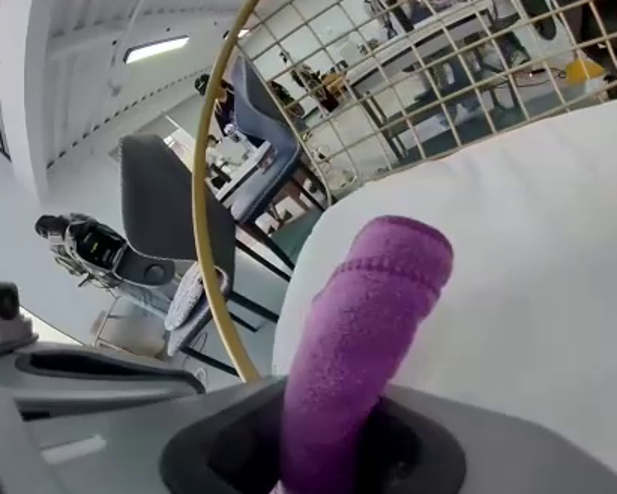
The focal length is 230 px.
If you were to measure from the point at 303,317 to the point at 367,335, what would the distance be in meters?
0.10

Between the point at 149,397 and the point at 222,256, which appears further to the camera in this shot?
the point at 222,256

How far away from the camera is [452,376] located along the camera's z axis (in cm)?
9.1

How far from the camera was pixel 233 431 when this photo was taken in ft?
0.18

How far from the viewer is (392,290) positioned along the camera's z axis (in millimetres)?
69

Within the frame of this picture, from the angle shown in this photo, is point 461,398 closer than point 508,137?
Yes

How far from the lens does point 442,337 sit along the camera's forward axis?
106mm

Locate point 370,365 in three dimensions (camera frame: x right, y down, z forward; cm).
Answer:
(1.9, 3.7, 6.3)

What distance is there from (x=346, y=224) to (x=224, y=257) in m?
0.45

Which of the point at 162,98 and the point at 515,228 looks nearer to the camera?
the point at 515,228

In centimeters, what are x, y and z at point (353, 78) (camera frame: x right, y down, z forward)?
(18.2, -71.6, 84.4)

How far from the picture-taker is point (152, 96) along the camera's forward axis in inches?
145.80

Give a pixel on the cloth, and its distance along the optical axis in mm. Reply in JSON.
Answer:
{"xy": [361, 323], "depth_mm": 66}

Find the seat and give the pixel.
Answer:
(584, 278)

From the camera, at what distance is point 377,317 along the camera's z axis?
0.216 feet

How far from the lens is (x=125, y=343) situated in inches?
79.96

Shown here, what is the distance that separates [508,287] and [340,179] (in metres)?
1.57

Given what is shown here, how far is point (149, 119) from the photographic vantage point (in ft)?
11.98
